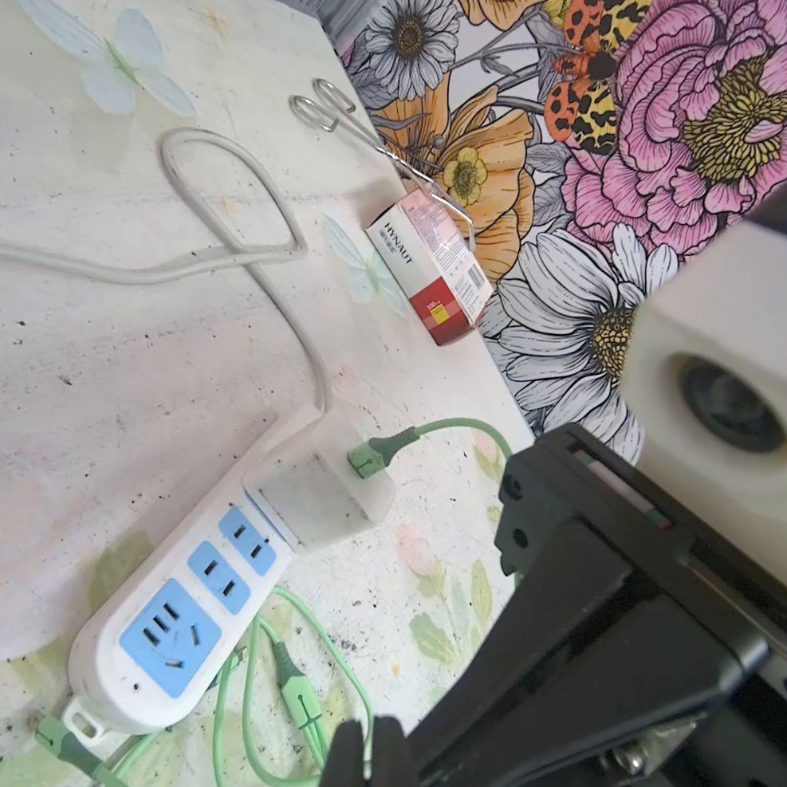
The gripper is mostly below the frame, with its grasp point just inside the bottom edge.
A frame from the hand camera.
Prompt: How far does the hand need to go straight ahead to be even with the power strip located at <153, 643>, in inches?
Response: 4.0

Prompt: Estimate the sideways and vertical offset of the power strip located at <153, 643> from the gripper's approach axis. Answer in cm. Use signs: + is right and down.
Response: [-9.0, 7.7]

